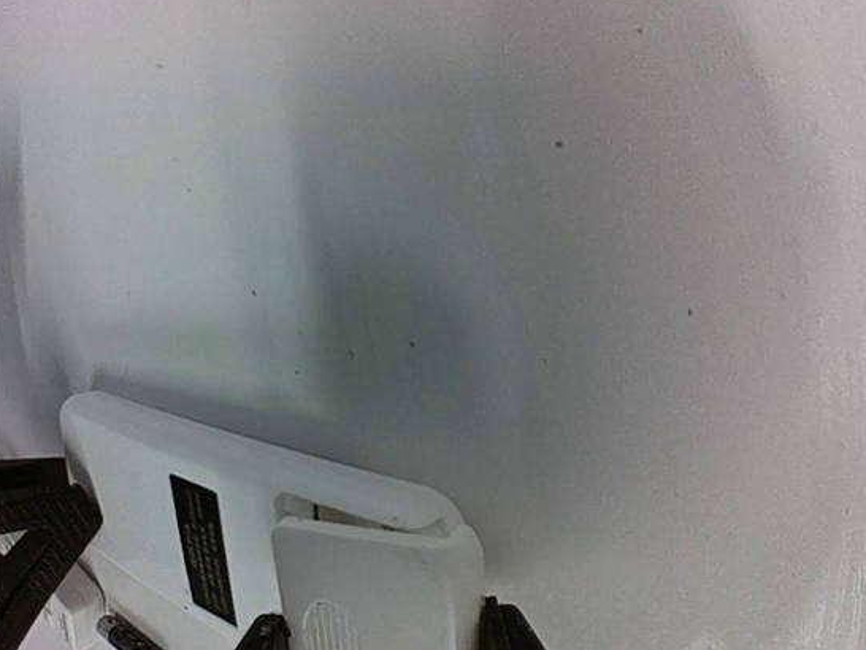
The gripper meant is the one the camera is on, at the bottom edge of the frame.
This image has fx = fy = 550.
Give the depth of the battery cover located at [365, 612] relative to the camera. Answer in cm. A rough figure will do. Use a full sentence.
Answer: From the lens, the battery cover located at [365, 612] is about 8 centimetres away.
